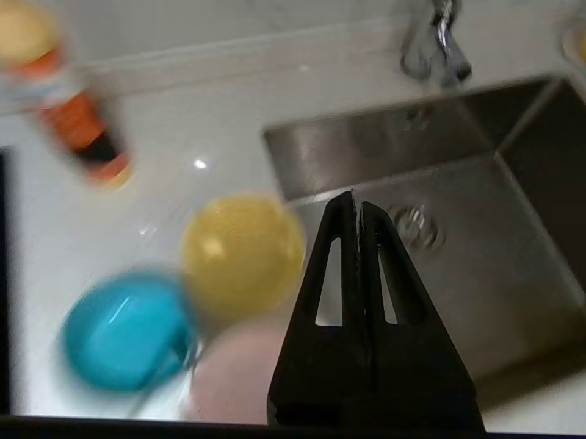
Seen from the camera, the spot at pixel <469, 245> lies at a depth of 27.4in.
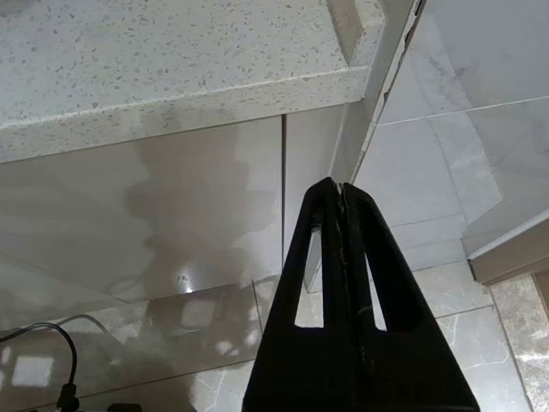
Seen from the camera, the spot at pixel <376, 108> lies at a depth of 12.4in.
